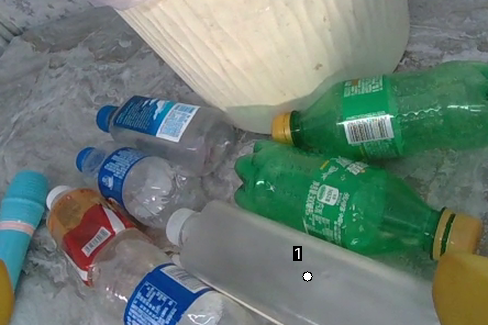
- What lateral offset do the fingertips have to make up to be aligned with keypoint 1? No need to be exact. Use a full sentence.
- In the left-right direction, keypoint 1 is displaced from the claw by 5cm right.
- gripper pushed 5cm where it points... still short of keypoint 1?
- Yes.
